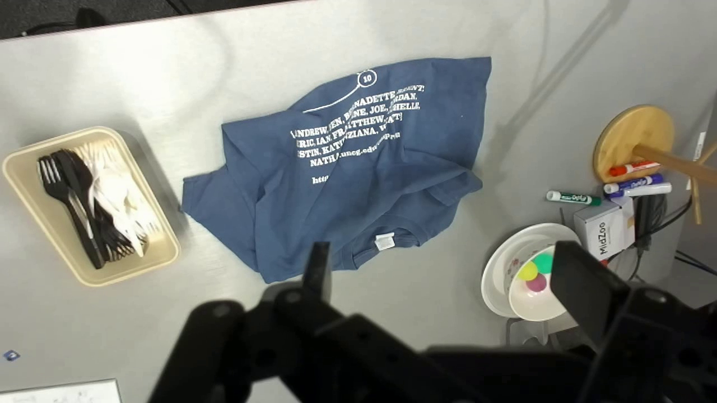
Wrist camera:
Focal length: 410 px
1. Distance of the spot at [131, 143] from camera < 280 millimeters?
No
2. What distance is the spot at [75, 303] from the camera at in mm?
Roughly 682 millimeters
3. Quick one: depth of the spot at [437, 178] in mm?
Roughly 699 millimeters
